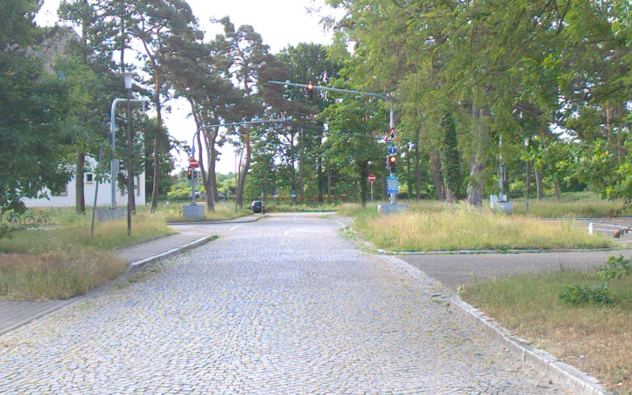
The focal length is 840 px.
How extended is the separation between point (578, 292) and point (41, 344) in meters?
6.35

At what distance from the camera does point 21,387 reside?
714 cm

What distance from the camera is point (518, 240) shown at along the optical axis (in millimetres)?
24274

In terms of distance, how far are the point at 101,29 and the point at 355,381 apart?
52399mm

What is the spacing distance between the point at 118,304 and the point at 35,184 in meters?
4.24

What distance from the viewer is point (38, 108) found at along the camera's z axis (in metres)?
16.4

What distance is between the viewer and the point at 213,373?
294 inches

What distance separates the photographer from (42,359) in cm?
847

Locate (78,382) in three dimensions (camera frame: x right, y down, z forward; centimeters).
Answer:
(-204, 152, 722)

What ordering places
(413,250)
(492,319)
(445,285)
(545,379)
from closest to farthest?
(545,379), (492,319), (445,285), (413,250)

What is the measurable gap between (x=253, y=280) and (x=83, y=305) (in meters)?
3.59

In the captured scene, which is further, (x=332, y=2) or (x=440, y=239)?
(x=440, y=239)

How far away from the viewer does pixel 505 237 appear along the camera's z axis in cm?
2490

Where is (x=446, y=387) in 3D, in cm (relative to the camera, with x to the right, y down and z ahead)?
(107, 148, 687)

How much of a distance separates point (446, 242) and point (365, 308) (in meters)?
12.8

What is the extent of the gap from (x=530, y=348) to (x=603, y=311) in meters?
1.60

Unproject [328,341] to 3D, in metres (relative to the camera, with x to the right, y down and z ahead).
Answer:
(0.14, 1.48, 9.04)

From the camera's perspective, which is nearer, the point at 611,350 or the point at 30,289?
the point at 611,350

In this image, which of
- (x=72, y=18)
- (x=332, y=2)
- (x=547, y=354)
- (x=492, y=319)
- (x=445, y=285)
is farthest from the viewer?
(x=72, y=18)

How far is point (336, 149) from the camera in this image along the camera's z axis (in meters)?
74.2

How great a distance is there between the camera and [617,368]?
683 cm

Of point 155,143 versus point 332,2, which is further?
point 155,143

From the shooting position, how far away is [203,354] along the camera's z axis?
840 centimetres
